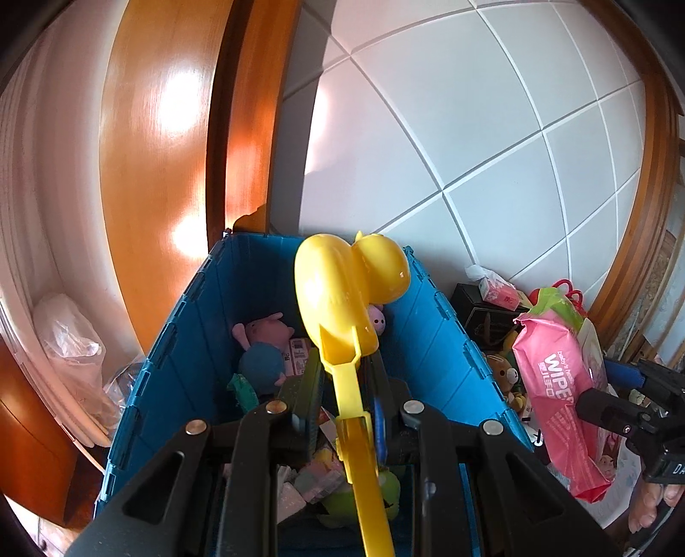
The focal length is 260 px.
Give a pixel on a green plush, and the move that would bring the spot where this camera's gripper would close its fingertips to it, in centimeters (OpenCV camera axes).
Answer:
(389, 489), offset (7.1, 25.6, 17.2)

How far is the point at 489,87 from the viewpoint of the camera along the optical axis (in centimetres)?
45.1

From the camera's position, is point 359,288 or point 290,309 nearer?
point 359,288

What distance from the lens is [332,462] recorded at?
304mm

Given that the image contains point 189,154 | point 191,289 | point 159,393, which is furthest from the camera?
point 189,154

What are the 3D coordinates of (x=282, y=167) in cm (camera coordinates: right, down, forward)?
(-13.8, -29.2, 56.6)

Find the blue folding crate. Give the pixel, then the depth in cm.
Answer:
(433, 343), 40.5 cm

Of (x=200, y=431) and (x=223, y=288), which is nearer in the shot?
(x=200, y=431)

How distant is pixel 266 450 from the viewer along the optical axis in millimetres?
60

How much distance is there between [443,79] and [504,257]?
1.901ft

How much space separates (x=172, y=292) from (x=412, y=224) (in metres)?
0.640

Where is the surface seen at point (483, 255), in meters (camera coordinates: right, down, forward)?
(0.446, -0.113, 0.738)

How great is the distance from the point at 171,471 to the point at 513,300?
0.825m

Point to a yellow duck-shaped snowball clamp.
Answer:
(343,291)

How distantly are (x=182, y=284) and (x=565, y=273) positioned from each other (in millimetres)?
1342

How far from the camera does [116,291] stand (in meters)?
0.699

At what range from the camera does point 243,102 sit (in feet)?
1.257

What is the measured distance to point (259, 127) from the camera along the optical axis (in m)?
0.418

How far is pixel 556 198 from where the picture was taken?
63.0 centimetres

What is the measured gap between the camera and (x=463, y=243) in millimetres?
711
